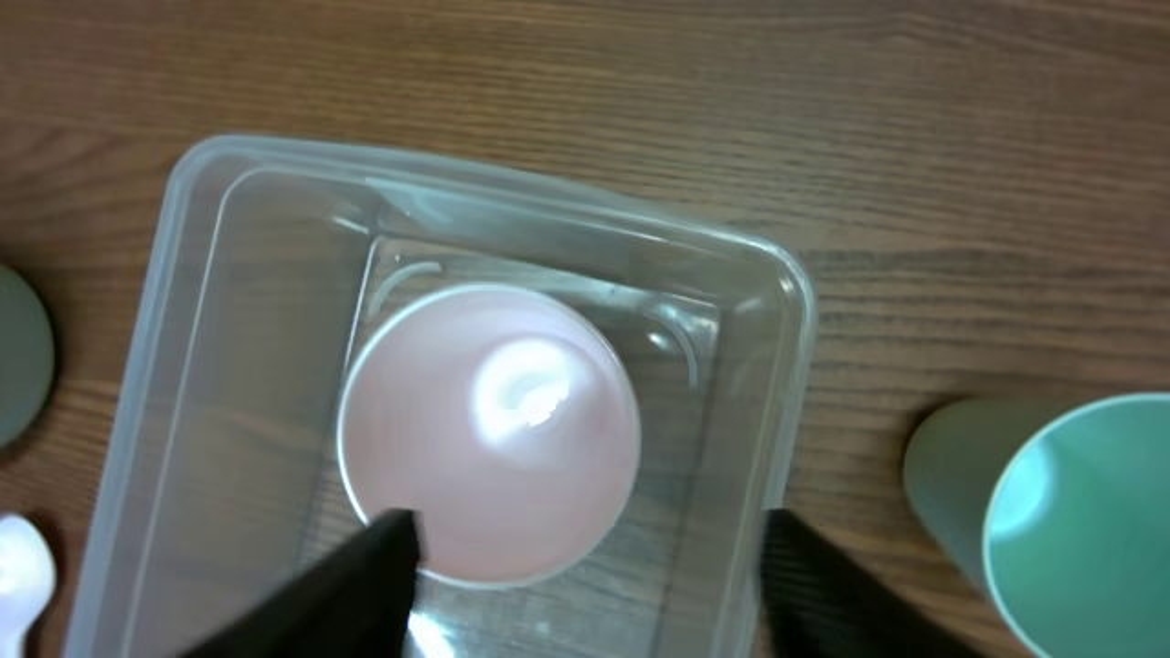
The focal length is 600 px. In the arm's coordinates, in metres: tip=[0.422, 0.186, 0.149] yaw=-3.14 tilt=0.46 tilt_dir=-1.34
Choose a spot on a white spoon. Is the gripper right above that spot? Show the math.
White spoon: at (33, 576)
Spot straight below the gripper: (609, 453)
Offset right in the image ≈ -0.275 m
Offset up in the image ≈ -0.082 m
Image right, in the arm's axes = (cos(yaw), sin(yaw)) = (cos(-3.14), sin(-3.14)) = (-1.000, -0.002)
Image up, in the arm's axes = (-sin(yaw), cos(yaw)) = (0.002, -1.000)
Move = offset right × image right + offset up × image up = -0.275 × (-1.000, -0.002) + (-0.082) × (0.002, -1.000) = (0.275, 0.083) m
Target = tip + move = (0.422, 0.186) + (0.275, 0.083) = (0.697, 0.269) m
Length of the move = √(0.275² + 0.083²) = 0.287 m
Lined up (within 0.02 m)? 0.287 ≥ 0.02, so no
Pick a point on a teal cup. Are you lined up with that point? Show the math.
Teal cup: at (1033, 476)
Spot straight below the gripper: (609, 453)
Offset right in the image ≈ 0.158 m
Offset up in the image ≈ -0.019 m
Image right, in the arm's axes = (cos(yaw), sin(yaw)) = (cos(-3.14), sin(-3.14)) = (-1.000, -0.002)
Image up, in the arm's axes = (-sin(yaw), cos(yaw)) = (0.002, -1.000)
Move = offset right × image right + offset up × image up = 0.158 × (-1.000, -0.002) + (-0.019) × (0.002, -1.000) = (-0.158, 0.019) m
Target = tip + move = (0.422, 0.186) + (-0.158, 0.019) = (0.264, 0.205) m
Length of the move = √((-0.158)² + 0.019²) = 0.159 m
Lined up (within 0.02 m)? 0.159 ≥ 0.02, so no
